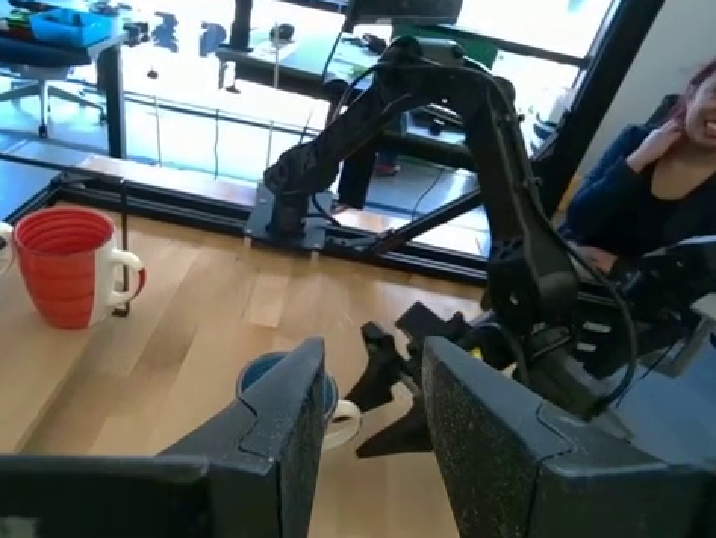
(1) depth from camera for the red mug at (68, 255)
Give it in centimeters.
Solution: roughly 44.3 centimeters
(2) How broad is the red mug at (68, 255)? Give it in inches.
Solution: roughly 3.9 inches
